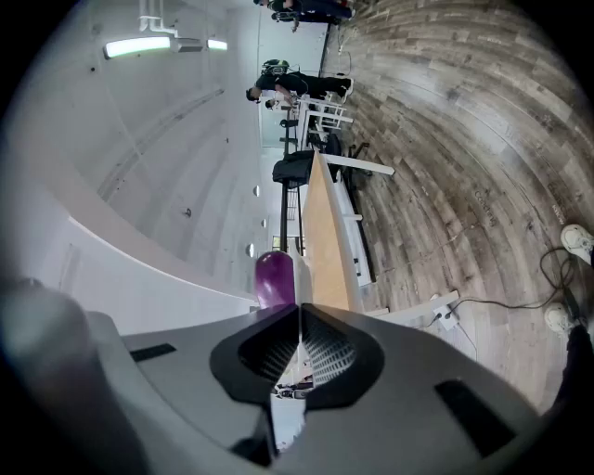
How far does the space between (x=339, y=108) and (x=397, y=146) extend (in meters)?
1.608

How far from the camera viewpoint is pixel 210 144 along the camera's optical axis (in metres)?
3.573

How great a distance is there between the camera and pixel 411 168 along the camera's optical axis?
0.855 m

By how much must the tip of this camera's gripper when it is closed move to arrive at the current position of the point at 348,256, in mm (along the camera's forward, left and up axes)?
(420, -197, -26)

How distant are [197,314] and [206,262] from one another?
163.1cm

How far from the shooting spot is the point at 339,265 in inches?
20.72

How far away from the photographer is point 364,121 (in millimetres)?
1406

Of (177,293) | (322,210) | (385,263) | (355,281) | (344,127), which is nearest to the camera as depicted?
(355,281)

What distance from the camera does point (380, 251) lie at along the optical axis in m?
1.269

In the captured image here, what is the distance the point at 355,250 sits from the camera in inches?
63.27

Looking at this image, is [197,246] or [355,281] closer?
[355,281]

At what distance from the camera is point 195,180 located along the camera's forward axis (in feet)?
10.364

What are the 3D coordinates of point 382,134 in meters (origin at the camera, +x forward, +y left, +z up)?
(1.121, -0.848, 1.047)

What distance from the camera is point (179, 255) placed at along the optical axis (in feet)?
8.881

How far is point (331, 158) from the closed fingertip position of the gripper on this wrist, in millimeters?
1105

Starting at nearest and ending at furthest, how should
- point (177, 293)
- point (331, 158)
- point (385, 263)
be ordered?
point (331, 158)
point (385, 263)
point (177, 293)

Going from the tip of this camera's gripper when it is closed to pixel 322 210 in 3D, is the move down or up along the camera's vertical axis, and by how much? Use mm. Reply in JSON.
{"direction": "up", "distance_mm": 203}

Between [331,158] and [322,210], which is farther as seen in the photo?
[331,158]

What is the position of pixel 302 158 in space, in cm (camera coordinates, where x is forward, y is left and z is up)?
(176.0, -3.2, 106.3)

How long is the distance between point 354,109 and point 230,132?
16.587 ft

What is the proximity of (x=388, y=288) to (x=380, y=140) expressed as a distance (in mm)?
1468

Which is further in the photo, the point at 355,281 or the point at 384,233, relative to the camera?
the point at 384,233

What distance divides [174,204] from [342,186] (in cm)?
344.6

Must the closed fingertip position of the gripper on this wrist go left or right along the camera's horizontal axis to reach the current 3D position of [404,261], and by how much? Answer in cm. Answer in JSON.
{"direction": "right", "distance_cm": 84.4}

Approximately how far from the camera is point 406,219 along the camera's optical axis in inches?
37.70

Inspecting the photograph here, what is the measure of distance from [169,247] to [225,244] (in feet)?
9.211

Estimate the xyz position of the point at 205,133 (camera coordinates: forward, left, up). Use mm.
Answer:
(3164, 2818, 3093)
